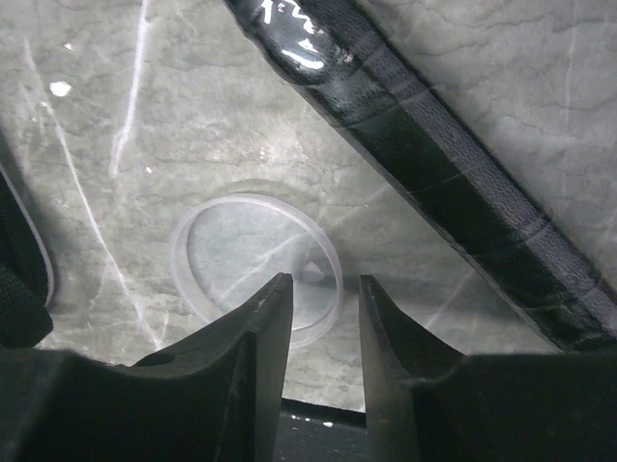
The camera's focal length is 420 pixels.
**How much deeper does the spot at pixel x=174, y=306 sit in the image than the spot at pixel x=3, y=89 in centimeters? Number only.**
3.1

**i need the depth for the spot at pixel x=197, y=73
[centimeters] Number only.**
13.0

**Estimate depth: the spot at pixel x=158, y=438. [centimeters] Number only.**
4.9

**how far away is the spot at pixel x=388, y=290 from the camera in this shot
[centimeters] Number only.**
15.0

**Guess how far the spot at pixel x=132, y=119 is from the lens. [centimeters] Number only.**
14.4

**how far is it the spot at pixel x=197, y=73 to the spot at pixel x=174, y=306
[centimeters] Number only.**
9.9

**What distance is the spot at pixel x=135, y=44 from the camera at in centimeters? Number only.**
13.1

